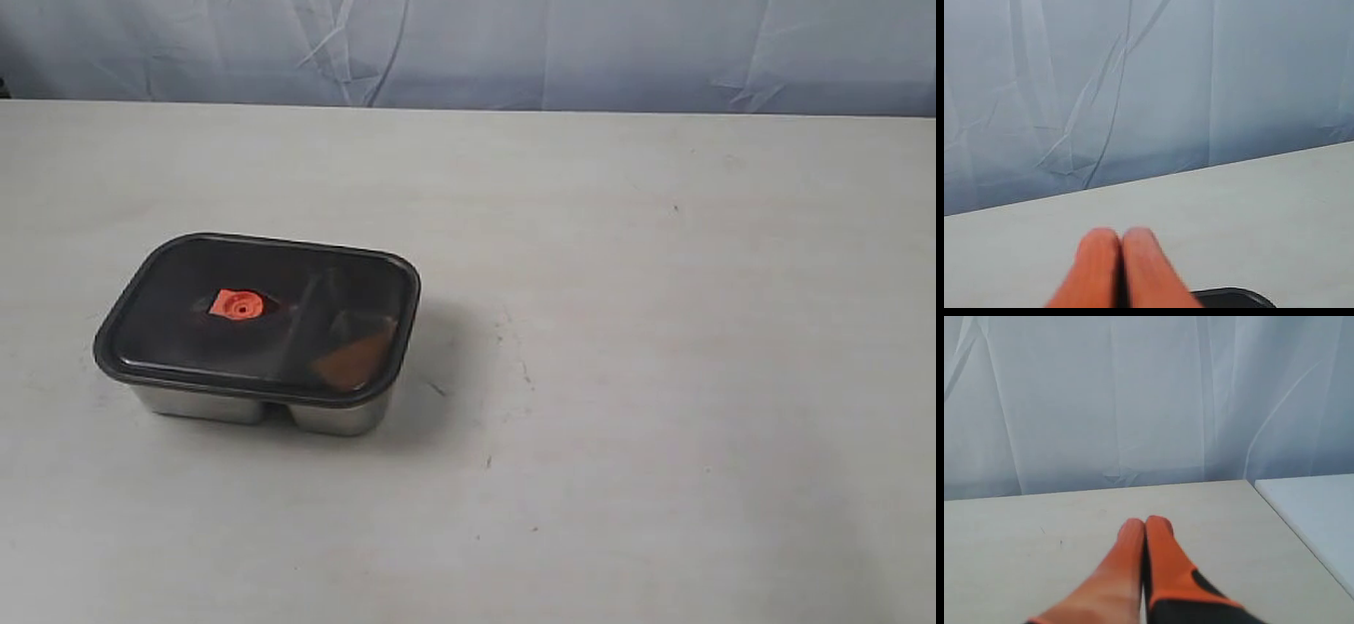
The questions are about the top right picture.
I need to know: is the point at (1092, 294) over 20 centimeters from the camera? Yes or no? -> no
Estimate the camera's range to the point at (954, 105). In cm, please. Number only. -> 74
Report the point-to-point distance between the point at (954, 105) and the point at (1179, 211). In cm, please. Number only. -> 36
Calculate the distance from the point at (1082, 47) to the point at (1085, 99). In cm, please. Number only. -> 8
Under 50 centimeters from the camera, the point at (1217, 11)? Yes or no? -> no
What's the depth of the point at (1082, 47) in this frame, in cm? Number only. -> 76
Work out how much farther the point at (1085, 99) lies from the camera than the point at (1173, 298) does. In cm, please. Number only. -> 71
